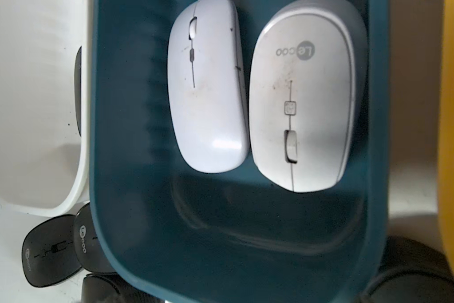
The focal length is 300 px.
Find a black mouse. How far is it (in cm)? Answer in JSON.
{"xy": [87, 246], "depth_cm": 24.3}
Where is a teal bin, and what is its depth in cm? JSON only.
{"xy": [262, 256], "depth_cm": 17.3}
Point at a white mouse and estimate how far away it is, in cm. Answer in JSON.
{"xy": [206, 57], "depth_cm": 18.6}
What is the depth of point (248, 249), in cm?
18.2
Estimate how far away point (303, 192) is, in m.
0.17
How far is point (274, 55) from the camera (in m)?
0.15
